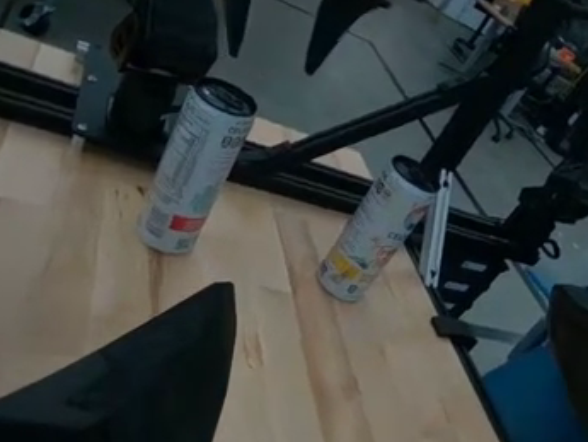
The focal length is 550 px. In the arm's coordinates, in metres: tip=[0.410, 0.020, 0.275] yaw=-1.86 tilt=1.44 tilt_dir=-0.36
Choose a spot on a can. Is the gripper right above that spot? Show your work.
Can: pixel (219, 110)
Going straight down, the gripper lands: below the image
Offset right in the image ≈ -0.074 m
Offset up in the image ≈ 0.329 m
Image right, in the arm's axes = (cos(yaw), sin(yaw)) = (cos(-1.86), sin(-1.86)) = (-0.285, -0.958)
Image up, in the arm's axes = (-sin(yaw), cos(yaw)) = (0.958, -0.285)
Move = offset right · image right + offset up · image up = -0.074 · (-0.285, -0.958) + 0.329 · (0.958, -0.285) = (0.336, -0.023) m
New position = tip + move = (0.410, 0.020) + (0.336, -0.023) = (0.746, -0.003) m
Distance to move = √(0.336² + (-0.023)²) = 0.337 m
Lined up (within 0.02 m)? 0.337 ≥ 0.02, so no
